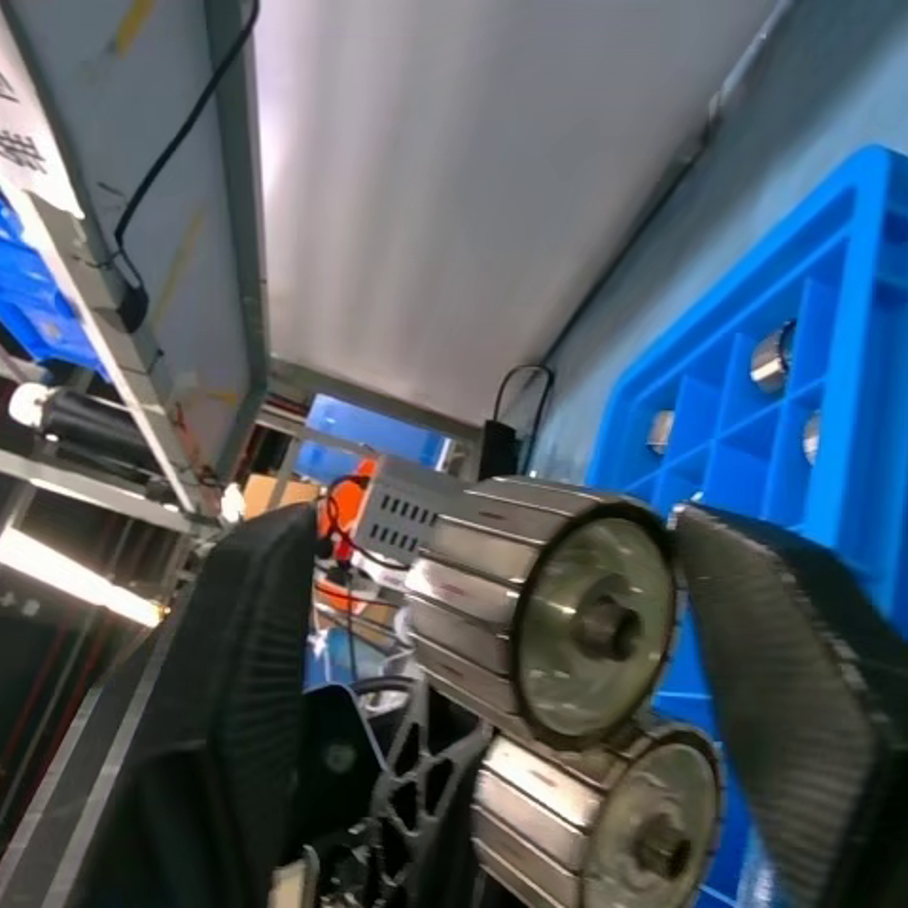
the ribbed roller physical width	0.04 m
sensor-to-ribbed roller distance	0.10 m
